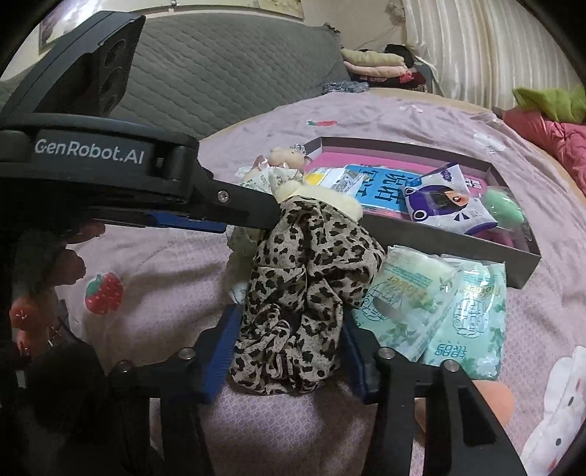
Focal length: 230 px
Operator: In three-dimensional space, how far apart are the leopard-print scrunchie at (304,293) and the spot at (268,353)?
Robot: approx. 3.4 centimeters
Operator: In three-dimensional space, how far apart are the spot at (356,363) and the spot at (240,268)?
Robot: approx. 9.2 centimeters
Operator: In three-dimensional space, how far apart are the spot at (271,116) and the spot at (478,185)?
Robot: approx. 61.7 centimeters
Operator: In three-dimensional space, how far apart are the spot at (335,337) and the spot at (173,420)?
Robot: approx. 7.7 centimeters
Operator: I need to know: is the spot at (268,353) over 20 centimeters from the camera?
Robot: no
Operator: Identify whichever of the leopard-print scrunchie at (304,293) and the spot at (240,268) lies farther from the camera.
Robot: the spot at (240,268)
